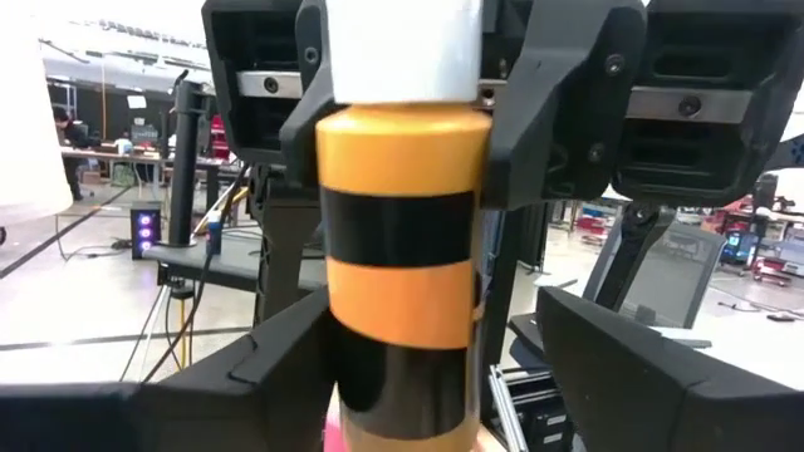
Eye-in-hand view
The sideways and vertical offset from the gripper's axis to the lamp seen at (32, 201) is 28.1 centimetres to the left and 2.5 centimetres down.
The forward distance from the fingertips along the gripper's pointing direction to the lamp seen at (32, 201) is 18.3 centimetres.
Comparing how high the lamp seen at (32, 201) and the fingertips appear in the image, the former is higher.
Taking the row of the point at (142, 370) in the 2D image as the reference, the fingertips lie above it.
